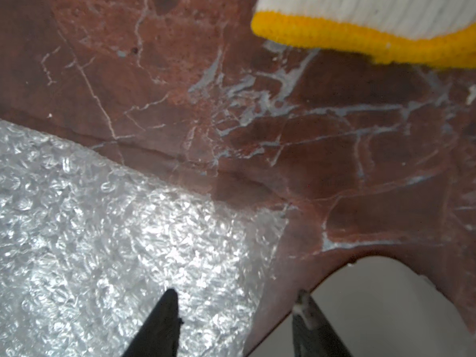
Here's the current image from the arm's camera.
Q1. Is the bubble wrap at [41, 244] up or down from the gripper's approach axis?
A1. down

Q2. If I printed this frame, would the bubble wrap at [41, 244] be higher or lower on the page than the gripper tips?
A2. higher

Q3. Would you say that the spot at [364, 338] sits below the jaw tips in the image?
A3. yes

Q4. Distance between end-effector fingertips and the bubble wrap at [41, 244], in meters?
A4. 0.116 m

